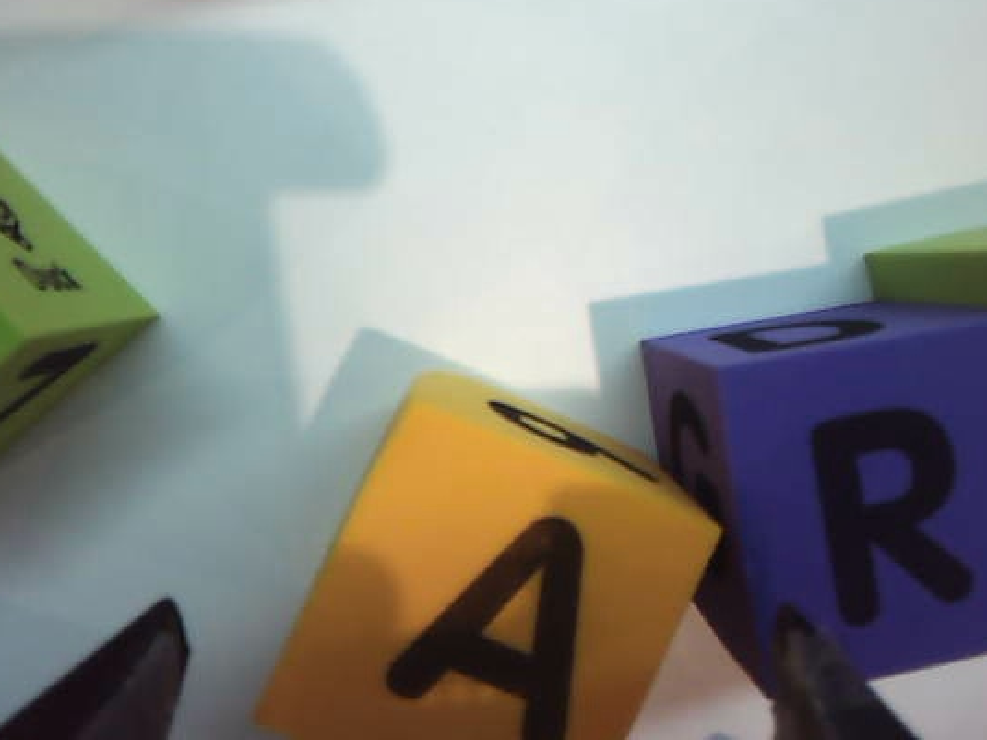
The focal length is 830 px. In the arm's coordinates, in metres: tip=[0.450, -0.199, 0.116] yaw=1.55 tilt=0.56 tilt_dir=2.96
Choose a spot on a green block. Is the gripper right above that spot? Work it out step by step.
Green block: at (47, 310)
Spot straight below the gripper: (473, 578)
Gap right in the image ≈ -0.061 m
Gap up in the image ≈ 0.036 m
Image right, in the arm's axes = (cos(yaw), sin(yaw)) = (cos(1.55), sin(1.55)) = (0.021, 1.000)
Image up, in the arm's axes = (-sin(yaw), cos(yaw)) = (-1.000, 0.021)
Move = gap right × image right + gap up × image up = -0.061 × (0.021, 1.000) + 0.036 × (-1.000, 0.021) = (-0.037, -0.060) m
New position = tip + move = (0.450, -0.199) + (-0.037, -0.060) = (0.413, -0.259) m
Length of the move = √((-0.037)² + (-0.060)²) = 0.070 m
Lined up (within 0.02 m)? 0.070 ≥ 0.02, so no
